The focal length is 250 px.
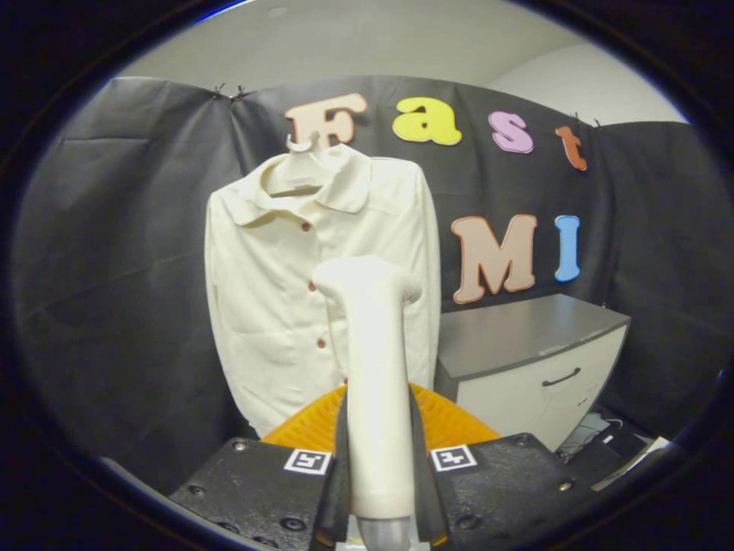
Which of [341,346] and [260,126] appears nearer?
[341,346]

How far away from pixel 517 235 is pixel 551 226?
0.176 m

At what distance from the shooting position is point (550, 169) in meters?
0.677

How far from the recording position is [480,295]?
0.742 meters

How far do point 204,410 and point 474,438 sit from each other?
638 millimetres

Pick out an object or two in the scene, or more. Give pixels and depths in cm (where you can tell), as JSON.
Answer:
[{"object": "cabinet", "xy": [538, 367], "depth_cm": 35.0}, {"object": "shirt", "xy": [271, 290], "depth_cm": 37.8}, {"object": "garment steamer", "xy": [374, 367]}, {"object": "pale hanger", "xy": [301, 165]}]

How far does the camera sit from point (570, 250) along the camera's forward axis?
72.5cm

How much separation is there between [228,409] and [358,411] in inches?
24.10

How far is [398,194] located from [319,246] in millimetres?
151

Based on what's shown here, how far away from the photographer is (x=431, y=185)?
0.684 metres

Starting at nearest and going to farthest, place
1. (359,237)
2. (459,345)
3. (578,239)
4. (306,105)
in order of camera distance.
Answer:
(359,237) < (459,345) < (306,105) < (578,239)

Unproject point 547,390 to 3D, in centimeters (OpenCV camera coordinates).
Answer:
(37.0, 27.1, 36.4)

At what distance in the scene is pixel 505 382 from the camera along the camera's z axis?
349 millimetres

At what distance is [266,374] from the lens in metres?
0.379

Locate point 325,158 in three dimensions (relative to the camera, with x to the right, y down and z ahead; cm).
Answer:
(-7.3, -22.4, 37.5)

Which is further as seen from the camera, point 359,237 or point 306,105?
point 306,105

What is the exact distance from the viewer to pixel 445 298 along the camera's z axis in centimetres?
74.0

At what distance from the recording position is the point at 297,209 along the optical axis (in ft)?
1.177
